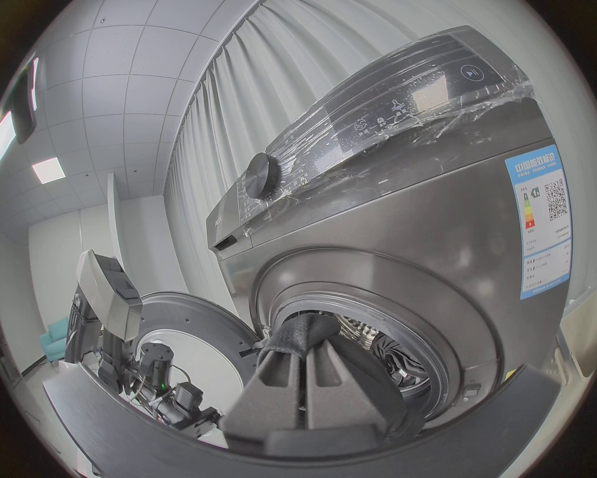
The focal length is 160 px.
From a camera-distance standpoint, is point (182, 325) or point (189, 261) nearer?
point (182, 325)

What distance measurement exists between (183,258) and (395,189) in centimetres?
370.2

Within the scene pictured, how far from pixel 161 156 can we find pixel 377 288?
3.815 m

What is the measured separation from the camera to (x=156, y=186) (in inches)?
120.55

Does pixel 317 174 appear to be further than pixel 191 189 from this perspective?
No

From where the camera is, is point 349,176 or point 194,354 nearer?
point 349,176

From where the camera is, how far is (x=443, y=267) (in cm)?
10.1

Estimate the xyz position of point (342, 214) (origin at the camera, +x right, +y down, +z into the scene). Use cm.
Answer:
(4.0, -2.2, 14.6)

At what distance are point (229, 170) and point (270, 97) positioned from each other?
59.5 cm

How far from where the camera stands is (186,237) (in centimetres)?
231.7

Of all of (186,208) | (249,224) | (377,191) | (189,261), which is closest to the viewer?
(377,191)

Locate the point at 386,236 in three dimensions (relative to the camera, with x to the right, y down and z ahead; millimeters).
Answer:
(74, -2, 126)

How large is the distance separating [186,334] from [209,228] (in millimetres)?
262

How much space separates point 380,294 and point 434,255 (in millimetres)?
69

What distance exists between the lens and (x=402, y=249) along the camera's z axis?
120 mm

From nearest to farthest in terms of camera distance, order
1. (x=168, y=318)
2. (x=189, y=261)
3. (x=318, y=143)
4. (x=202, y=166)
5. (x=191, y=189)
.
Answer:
(x=318, y=143)
(x=168, y=318)
(x=202, y=166)
(x=191, y=189)
(x=189, y=261)

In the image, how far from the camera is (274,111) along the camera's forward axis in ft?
2.566

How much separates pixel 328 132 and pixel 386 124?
0.053 m

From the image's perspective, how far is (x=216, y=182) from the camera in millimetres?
1280

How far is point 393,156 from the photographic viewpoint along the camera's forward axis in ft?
0.341

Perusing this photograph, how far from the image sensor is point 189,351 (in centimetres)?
27.7

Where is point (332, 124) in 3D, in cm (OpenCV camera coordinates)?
(3.2, -10.5, 12.8)

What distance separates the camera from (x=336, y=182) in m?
0.139
